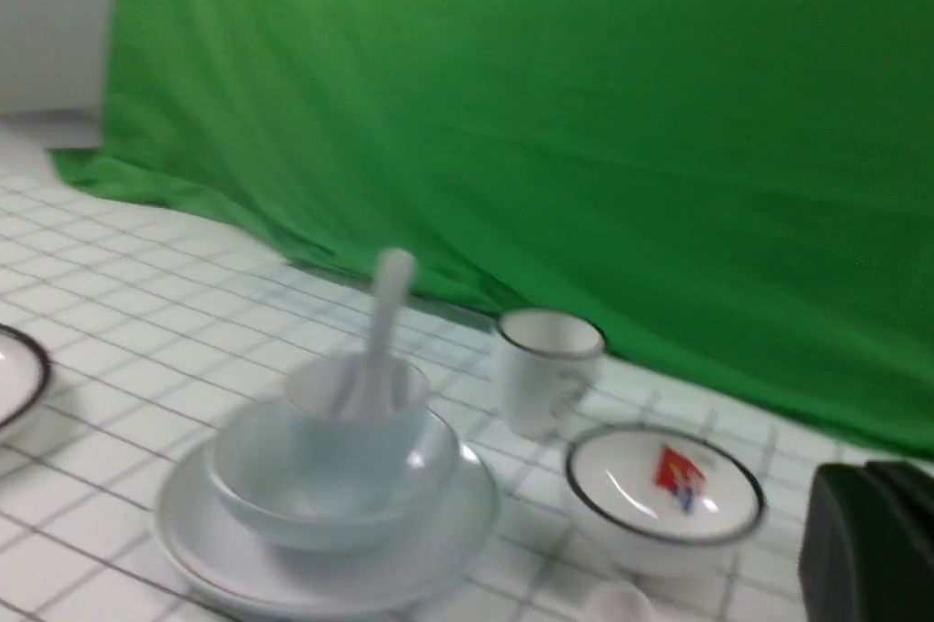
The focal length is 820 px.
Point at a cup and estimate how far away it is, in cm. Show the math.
Position in the image: (551, 343)
Edge pixels: (544, 435), (551, 311)
Size in pixels = √((551 − 544)² + (435 − 311)²) = 124 px
Physical size ≈ 8.8 cm
Depth = focal length × physical size ÷ size in pixels = 820 × 8.8 ÷ 124 = 58.2 cm
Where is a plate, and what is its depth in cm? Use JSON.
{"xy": [276, 582], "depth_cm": 39.6}
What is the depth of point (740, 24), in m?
0.619
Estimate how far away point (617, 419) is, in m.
0.624
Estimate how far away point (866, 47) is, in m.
0.591
